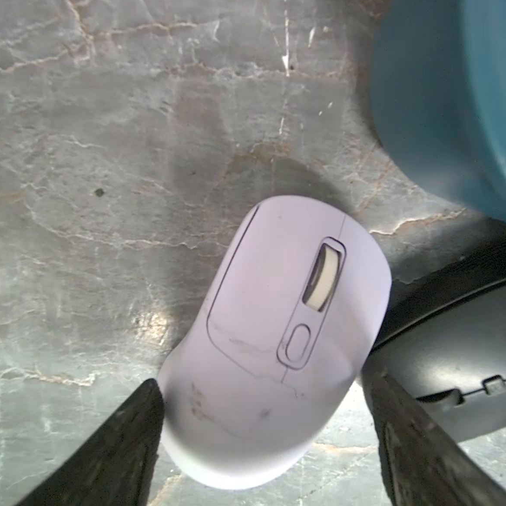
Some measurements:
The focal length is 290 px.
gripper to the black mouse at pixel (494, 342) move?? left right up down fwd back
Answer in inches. 3.0 to the right; 0.5 up; 0.4 forward
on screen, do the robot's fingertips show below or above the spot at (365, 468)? above
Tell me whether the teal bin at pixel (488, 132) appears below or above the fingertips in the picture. above
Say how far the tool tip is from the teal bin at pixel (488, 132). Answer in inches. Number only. 3.5
